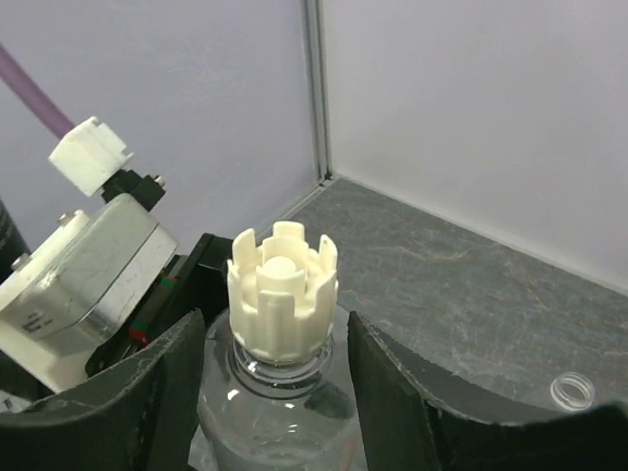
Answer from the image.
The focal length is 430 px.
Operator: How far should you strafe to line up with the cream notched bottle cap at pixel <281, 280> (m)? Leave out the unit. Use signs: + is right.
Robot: 0.002
